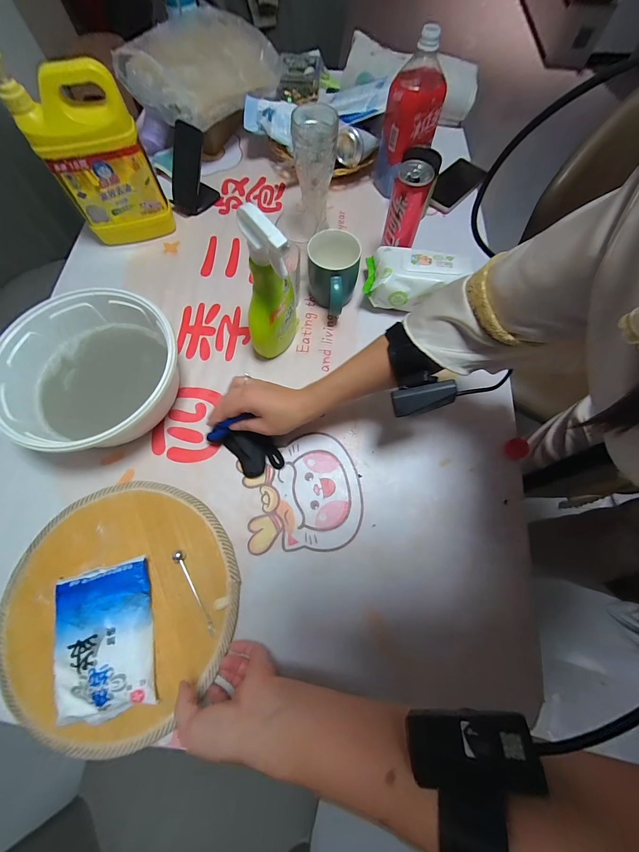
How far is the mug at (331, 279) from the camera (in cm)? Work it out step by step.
Edges: (334, 229), (334, 318)
Real size: about 14.6 cm
Size in pixels = 318 - 229 = 89 px
Focal length: about 310 px
Depth = focal length * real size / size in pixels = 310 * 14.6 / 89 = 50.9 cm
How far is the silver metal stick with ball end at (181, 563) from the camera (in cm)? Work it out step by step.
Edges: (175, 551), (214, 631)
Real size: about 10.9 cm
Size in pixels = sqrt((214 - 175)^2 + (631 - 551)^2) = 89 px
Depth = focal length * real size / size in pixels = 310 * 10.9 / 89 = 38.0 cm
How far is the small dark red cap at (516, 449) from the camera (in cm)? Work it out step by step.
Edges: (503, 449), (529, 449)
Real size: about 3.8 cm
Size in pixels = 529 - 503 = 26 px
Depth = focal length * real size / size in pixels = 310 * 3.8 / 26 = 45.3 cm
